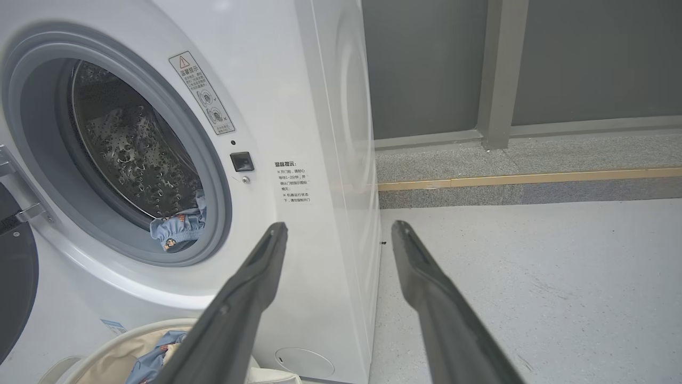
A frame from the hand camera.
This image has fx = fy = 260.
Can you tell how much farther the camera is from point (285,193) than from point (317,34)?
It's 2.0 inches farther away.
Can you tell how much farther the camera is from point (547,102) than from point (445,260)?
It's 10.8 inches farther away.
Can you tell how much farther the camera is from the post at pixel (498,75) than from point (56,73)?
It's 24.5 inches farther away.
